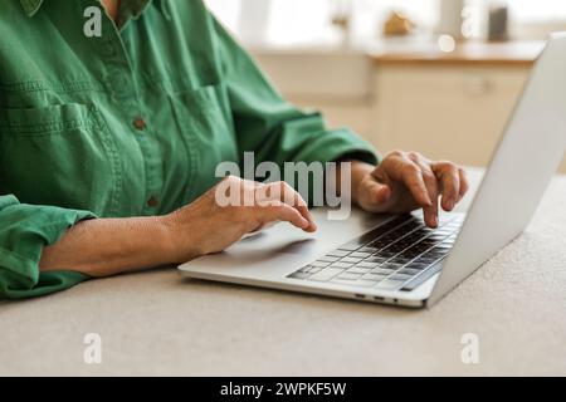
The estimated depth of the laptop keyboard from the camera is 4 ft.
